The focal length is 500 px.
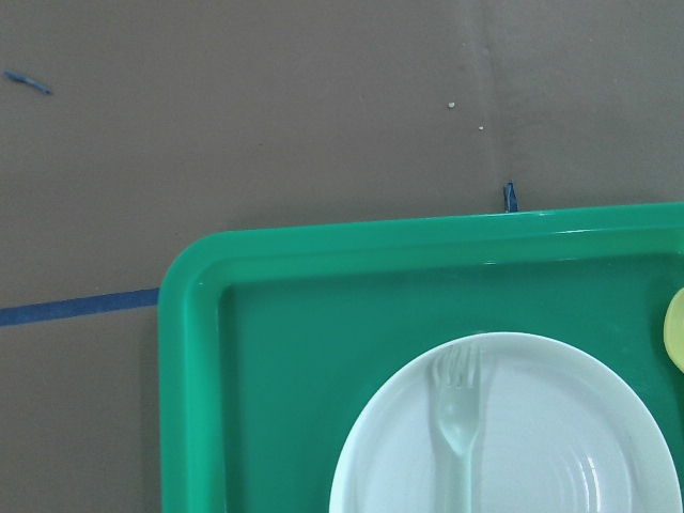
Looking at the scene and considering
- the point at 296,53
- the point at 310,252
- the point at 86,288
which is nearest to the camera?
the point at 310,252

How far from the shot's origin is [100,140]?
292 mm

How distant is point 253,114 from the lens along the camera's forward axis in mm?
299

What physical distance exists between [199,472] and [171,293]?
0.090 metres

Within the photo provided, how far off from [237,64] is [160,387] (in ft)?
0.632

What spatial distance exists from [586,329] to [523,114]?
5.36 inches

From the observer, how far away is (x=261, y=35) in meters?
0.306

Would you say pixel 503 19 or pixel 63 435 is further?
pixel 503 19

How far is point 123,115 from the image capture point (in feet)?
0.966

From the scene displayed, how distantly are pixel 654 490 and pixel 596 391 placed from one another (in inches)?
2.24

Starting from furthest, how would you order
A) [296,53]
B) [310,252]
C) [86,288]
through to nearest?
[296,53] > [86,288] > [310,252]

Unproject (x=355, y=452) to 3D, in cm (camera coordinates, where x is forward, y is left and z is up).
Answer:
(25.7, -0.7, -10.1)

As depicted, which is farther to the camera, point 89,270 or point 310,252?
point 89,270

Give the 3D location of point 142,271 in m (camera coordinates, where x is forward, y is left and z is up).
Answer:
(0.283, 0.114, -0.008)

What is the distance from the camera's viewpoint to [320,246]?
256mm

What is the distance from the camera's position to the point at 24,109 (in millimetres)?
291

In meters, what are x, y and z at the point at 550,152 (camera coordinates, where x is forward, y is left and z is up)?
(0.307, -0.129, 0.066)

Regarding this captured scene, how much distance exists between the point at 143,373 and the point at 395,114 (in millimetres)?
211

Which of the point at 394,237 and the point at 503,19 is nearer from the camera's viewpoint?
the point at 394,237

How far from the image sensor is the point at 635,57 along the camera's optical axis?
0.319 metres

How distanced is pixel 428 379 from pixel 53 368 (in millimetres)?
206

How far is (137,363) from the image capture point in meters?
0.277

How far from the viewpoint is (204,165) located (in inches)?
11.55
